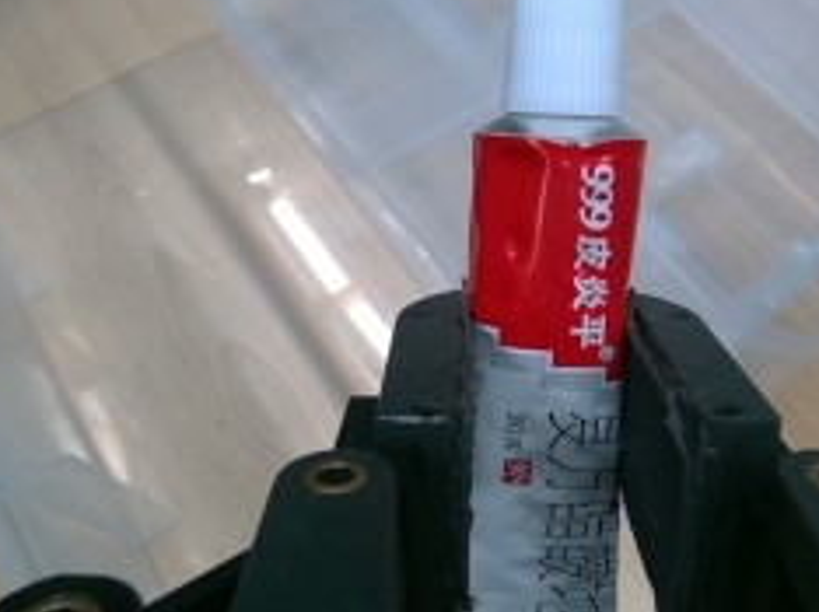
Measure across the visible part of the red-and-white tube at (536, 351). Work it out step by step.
Physical span: about 1.9 cm
Endpoints: (472, 349), (622, 355)
Span in pixels = sqrt((622 - 472)^2 + (355 - 349)^2) = 150 px
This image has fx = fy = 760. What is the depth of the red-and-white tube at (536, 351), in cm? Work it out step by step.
Depth = focal length * physical span / span in pixels = 760 * 1.9 / 150 = 9.6 cm
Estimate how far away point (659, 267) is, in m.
0.334
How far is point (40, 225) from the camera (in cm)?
33.5
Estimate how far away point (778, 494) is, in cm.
7.1
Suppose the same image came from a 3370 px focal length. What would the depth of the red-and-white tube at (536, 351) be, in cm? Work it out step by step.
Depth = focal length * physical span / span in pixels = 3370 * 1.9 / 150 = 42.7 cm
